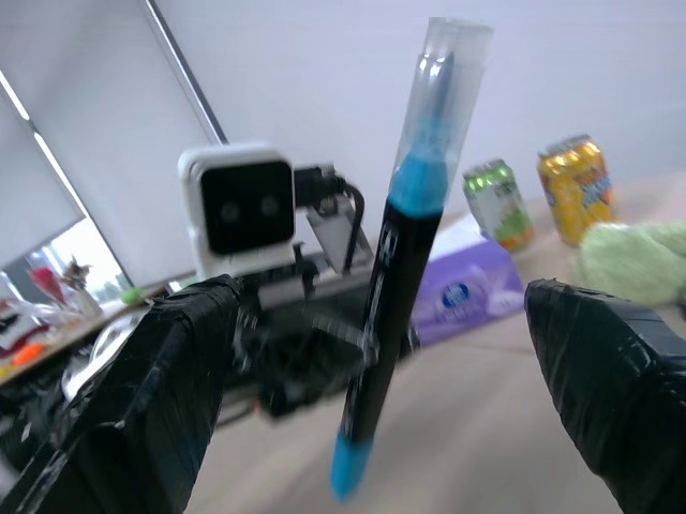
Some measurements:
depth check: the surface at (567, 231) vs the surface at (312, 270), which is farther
The surface at (567, 231)

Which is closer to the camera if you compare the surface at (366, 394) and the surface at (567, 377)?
The surface at (567, 377)

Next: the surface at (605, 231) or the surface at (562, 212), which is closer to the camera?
The surface at (605, 231)

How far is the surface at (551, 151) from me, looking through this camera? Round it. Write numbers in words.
Forty-three centimetres

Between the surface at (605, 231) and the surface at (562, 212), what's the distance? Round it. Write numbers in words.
Seven centimetres

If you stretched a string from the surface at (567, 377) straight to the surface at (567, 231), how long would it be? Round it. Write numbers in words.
Forty-one centimetres

